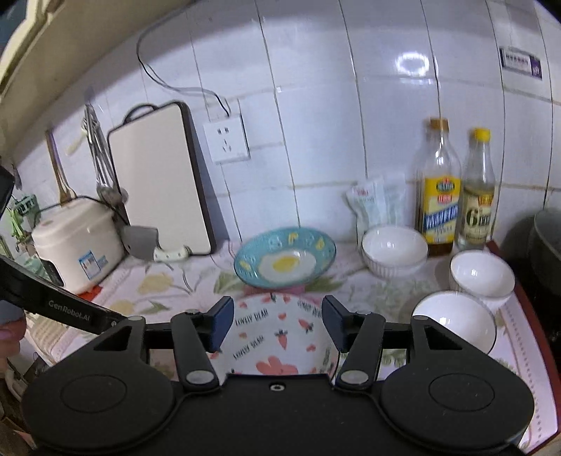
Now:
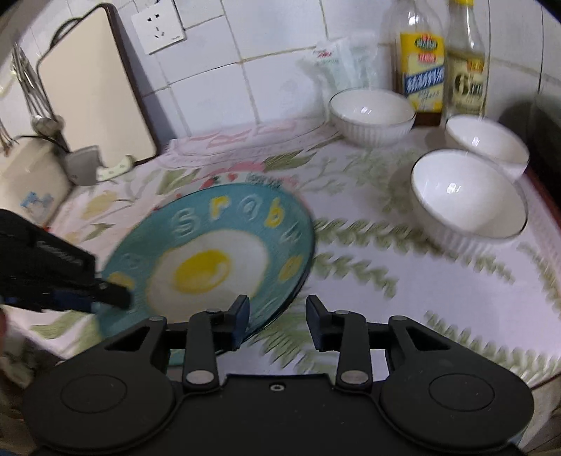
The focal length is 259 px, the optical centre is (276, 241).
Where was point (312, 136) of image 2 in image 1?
[345, 262]
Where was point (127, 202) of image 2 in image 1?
[184, 291]
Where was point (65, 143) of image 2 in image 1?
[126, 216]
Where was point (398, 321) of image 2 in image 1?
on the gripper
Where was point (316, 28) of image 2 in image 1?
[357, 166]
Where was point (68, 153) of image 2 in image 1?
[127, 225]
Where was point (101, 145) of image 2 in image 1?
[160, 228]
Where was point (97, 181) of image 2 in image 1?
[153, 260]
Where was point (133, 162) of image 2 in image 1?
[189, 253]
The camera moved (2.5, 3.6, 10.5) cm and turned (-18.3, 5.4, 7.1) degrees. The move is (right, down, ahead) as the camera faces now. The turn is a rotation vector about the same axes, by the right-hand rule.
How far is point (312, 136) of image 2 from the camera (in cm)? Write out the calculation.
Same point in image 1: (345, 262)
Lens distortion: too large to triangulate
Estimated depth ≈ 38.5 cm
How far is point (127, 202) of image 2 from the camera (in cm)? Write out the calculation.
Same point in image 1: (184, 291)
Lens distortion: too large to triangulate
Estimated depth ≈ 39.7 cm
